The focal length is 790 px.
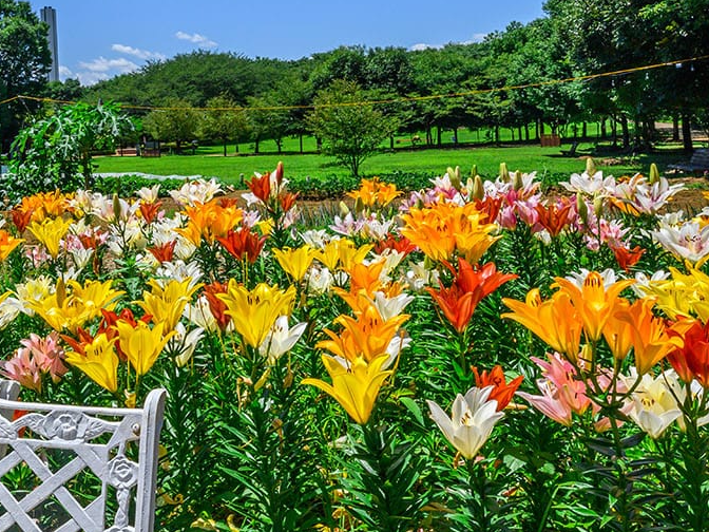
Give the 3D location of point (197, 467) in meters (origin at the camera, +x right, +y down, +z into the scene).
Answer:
(-0.36, 0.44, 1.80)

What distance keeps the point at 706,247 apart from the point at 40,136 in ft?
21.8

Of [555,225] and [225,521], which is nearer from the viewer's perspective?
[225,521]

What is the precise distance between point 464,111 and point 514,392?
43.1m

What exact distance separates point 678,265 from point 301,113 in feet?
58.6

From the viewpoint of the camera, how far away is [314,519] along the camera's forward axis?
177 centimetres

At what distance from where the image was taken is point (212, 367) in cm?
220

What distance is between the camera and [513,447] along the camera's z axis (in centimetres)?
185

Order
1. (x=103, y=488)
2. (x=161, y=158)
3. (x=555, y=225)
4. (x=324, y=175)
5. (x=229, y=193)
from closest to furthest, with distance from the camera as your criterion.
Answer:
1. (x=103, y=488)
2. (x=555, y=225)
3. (x=229, y=193)
4. (x=324, y=175)
5. (x=161, y=158)

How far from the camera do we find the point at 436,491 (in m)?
1.72

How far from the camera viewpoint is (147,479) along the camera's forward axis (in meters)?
1.30

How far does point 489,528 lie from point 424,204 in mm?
2141

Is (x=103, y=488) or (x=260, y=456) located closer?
(x=103, y=488)

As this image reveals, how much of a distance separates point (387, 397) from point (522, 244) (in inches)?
52.9

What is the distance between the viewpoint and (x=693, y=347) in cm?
135

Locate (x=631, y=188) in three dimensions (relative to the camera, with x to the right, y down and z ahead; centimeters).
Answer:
(92, -30, 311)

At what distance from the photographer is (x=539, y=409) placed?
59.8 inches

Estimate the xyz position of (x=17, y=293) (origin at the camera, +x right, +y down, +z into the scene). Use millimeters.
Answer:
(-941, 84, 2084)

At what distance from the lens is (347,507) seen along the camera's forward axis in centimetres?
168

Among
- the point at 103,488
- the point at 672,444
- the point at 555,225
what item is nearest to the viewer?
the point at 103,488

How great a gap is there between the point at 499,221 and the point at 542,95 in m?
32.3

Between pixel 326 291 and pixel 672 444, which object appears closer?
pixel 672 444

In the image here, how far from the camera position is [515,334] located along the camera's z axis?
2.46 meters
